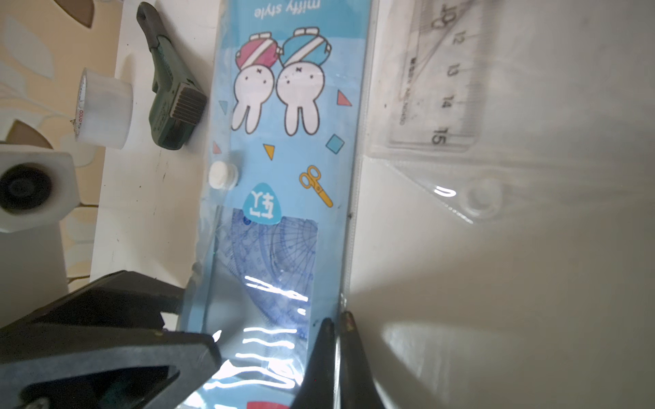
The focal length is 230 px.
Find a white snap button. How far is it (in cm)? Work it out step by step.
Position in the image: (222, 174)
Edge pixels: (208, 173), (238, 177)
Span in pixels = √((238 − 208)² + (177 − 173)²) = 30 px
True span ≈ 1.7 cm
Distance = focal length × true span ÷ span in pixels = 230 × 1.7 ÷ 30 = 13.0 cm
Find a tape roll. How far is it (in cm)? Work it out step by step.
Position in the image: (102, 110)
Edge pixels: (98, 145), (110, 77)
Span in pixels = √((110 − 98)² + (145 − 77)²) = 69 px
True span ≈ 8.8 cm
Distance = focal length × true span ÷ span in pixels = 230 × 8.8 ÷ 69 = 29.3 cm
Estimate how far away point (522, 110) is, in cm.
6.5
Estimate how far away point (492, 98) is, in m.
0.069
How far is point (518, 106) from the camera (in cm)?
6.6
